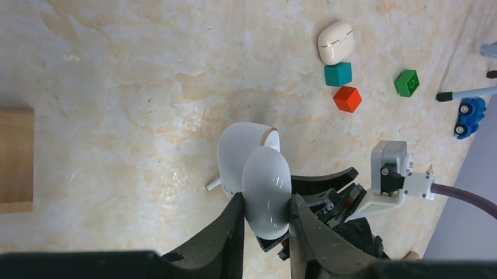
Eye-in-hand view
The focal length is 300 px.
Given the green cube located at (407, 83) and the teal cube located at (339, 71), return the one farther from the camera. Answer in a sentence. Checking the green cube located at (407, 83) against the teal cube located at (339, 71), the farther from the camera turns out to be the green cube.
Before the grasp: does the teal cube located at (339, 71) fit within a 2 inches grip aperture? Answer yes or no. yes
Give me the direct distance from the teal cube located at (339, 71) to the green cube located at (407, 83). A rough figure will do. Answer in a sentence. Taking depth into account, the teal cube located at (339, 71) and the green cube located at (407, 83) are 7 inches apart.
